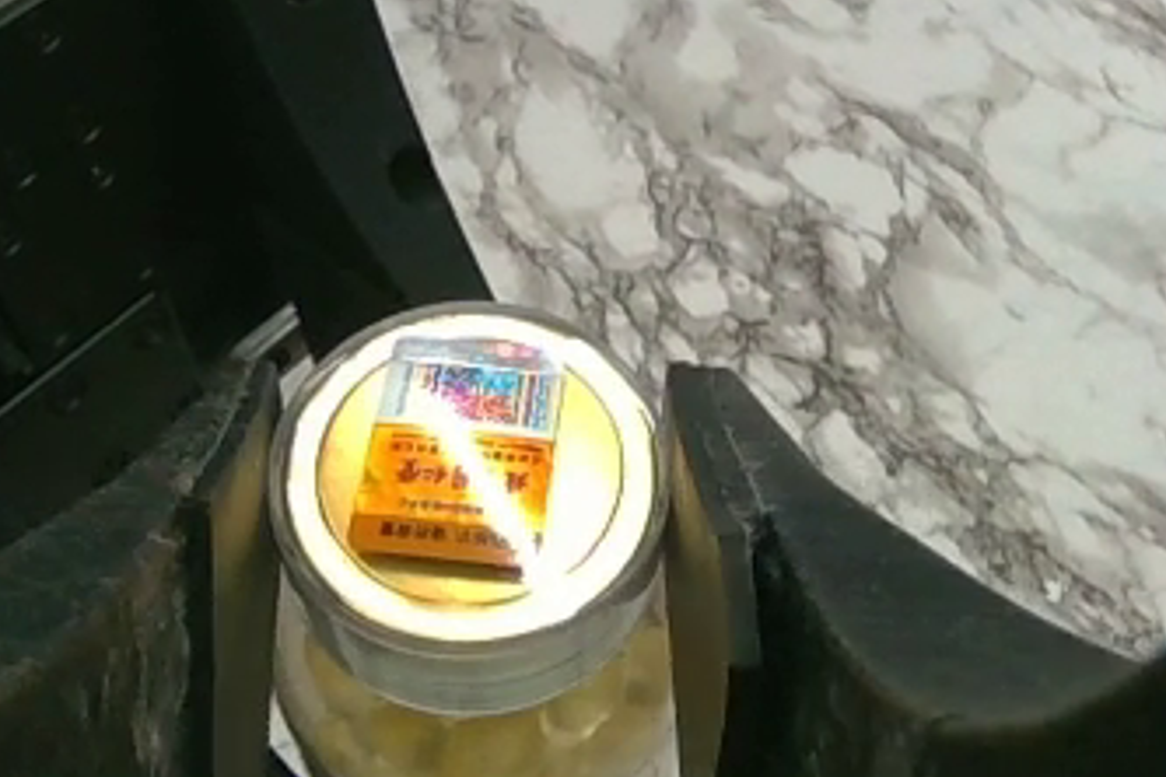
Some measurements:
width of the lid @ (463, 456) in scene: 1.4 inches
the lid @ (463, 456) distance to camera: 5.3 inches
